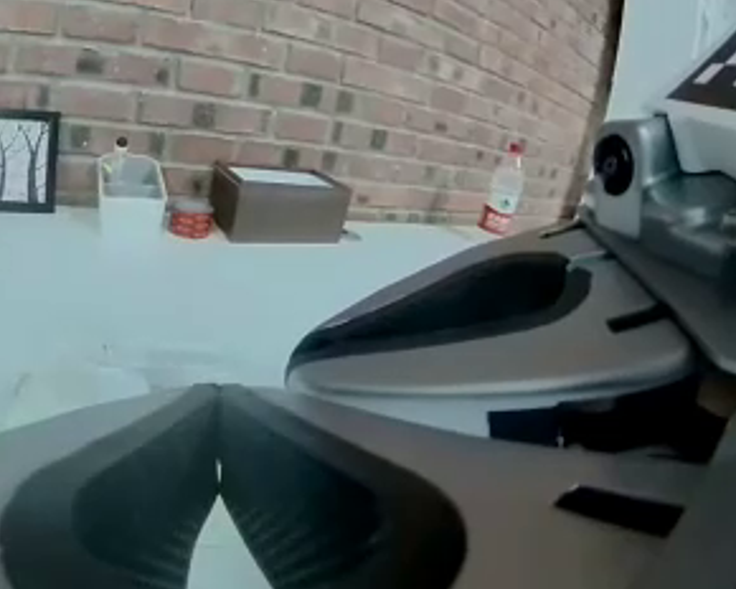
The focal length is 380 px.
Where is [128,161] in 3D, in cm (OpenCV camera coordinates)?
(-34.8, -19.1, 46.5)

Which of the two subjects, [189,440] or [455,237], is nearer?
[189,440]

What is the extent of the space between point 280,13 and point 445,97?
1.433 ft

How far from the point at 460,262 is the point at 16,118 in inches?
22.25

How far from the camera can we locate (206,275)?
1.426 feet

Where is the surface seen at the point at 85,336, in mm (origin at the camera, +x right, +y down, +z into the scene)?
(-236, 49, 276)

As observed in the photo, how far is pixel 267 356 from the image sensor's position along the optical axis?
35.8cm

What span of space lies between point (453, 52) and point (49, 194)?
842 mm

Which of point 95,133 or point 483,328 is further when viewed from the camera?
point 95,133

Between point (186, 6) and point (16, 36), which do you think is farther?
point (186, 6)

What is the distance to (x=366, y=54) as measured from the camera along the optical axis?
639 mm

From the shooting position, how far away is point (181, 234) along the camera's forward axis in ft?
1.612

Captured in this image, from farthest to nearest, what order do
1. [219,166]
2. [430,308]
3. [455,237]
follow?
[455,237]
[219,166]
[430,308]

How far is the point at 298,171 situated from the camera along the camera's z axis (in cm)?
67.5

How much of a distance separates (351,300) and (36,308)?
0.363 meters

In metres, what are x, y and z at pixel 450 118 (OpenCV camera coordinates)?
(0.207, -0.386, 0.853)

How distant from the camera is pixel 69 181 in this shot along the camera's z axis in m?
0.432

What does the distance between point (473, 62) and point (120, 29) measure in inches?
29.95

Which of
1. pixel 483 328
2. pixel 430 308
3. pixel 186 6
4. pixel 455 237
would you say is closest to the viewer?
pixel 483 328

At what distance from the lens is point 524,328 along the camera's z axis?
10.0 cm

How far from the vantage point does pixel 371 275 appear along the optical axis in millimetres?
591

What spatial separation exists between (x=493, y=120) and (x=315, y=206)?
0.626 metres

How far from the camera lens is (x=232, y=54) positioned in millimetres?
489
